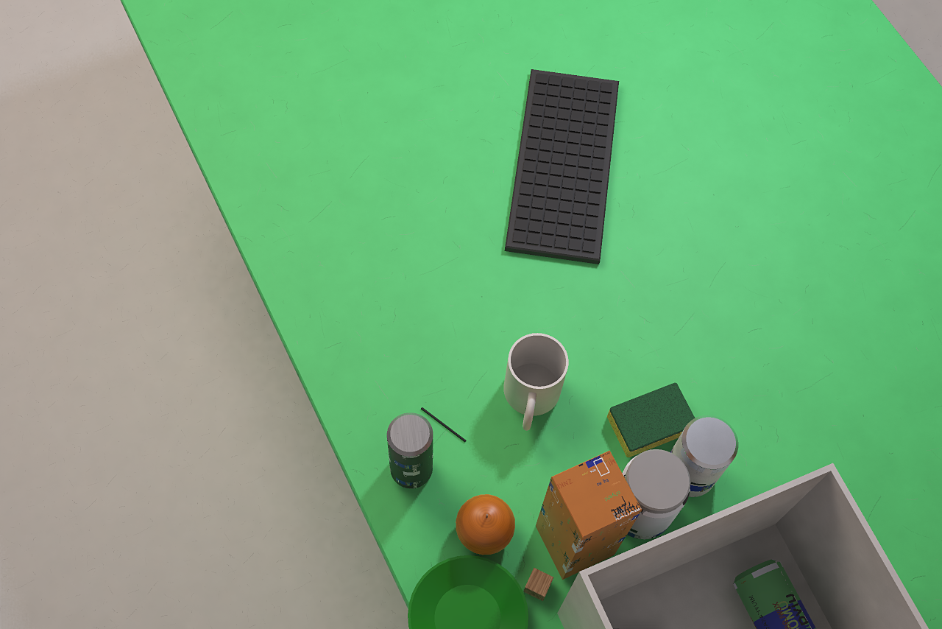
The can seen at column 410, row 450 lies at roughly 1.31 metres from the camera.
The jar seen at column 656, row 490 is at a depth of 1.31 metres.
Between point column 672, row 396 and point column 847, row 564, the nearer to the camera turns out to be point column 847, row 564.
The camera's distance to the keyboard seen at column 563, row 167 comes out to 1.62 metres.
